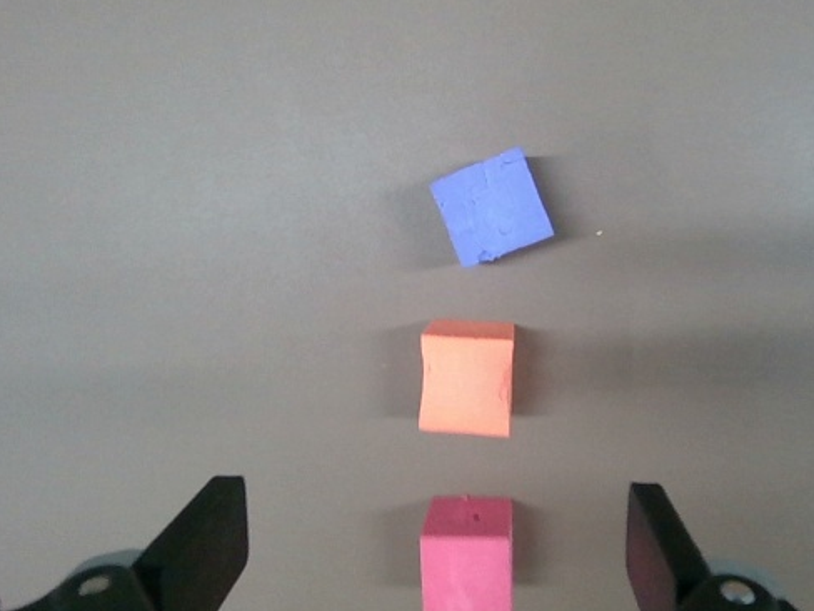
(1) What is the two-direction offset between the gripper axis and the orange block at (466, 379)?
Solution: 0.2 cm to the right, 2.6 cm down.
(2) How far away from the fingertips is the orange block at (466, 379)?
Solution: 24.5 cm.
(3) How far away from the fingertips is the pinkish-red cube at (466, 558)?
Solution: 28.8 cm.
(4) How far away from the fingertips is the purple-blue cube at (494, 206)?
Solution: 25.8 cm.
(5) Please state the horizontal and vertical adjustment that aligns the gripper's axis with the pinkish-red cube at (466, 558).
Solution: 0.1 cm to the right, 14.7 cm down.
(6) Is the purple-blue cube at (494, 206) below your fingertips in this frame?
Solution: No.
